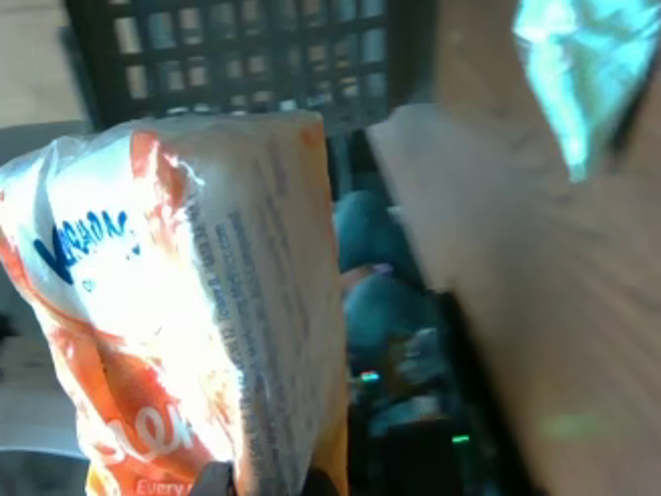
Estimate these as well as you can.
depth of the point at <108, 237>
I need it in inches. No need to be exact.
3 in
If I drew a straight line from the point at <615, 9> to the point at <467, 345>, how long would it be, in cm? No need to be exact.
35 cm
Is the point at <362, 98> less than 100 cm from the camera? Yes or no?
Yes
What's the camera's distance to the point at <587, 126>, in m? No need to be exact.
0.26 m
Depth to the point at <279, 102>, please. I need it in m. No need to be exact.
0.53 m
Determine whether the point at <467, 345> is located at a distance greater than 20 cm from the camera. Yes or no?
Yes
